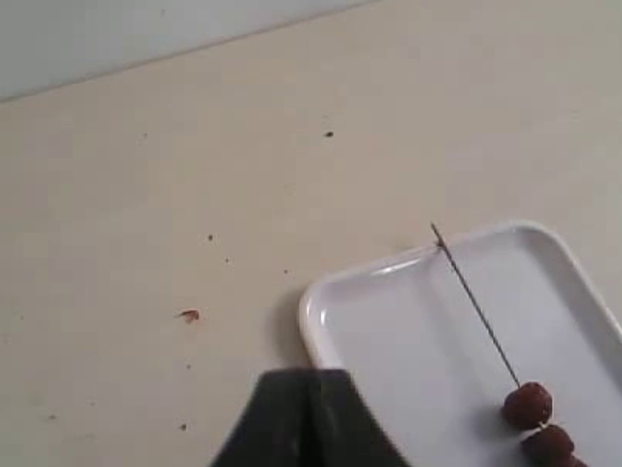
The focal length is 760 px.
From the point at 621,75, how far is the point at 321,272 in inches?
12.61

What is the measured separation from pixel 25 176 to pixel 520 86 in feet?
1.24

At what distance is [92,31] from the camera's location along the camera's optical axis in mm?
513

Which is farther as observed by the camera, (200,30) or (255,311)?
(200,30)

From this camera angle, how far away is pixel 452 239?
0.52m

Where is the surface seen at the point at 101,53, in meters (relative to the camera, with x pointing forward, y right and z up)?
(0.533, -0.147, 0.126)

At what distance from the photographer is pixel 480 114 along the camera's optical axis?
0.58 meters

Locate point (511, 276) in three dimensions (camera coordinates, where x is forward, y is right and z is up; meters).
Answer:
(0.511, 0.133, -0.029)

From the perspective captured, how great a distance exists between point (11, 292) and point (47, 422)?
84 mm

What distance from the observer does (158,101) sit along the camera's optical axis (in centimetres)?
54.5

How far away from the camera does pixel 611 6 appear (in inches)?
26.47

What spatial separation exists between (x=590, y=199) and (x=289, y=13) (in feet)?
0.87

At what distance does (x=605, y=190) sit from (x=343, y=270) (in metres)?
0.21

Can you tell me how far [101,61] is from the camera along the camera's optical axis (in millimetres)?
539

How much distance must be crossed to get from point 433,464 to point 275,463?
372 millimetres

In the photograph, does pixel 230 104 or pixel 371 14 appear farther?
pixel 371 14

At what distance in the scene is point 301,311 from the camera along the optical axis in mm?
467

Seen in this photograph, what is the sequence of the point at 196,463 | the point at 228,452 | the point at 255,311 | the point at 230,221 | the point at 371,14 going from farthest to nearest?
1. the point at 371,14
2. the point at 230,221
3. the point at 255,311
4. the point at 196,463
5. the point at 228,452

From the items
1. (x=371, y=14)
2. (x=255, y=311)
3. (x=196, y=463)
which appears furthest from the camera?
(x=371, y=14)

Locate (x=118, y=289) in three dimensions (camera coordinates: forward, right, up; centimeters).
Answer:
(46.5, -11.8, -3.4)

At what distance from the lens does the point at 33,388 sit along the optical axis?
42.6cm

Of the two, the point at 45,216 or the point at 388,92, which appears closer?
the point at 45,216

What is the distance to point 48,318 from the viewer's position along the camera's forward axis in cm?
44.8
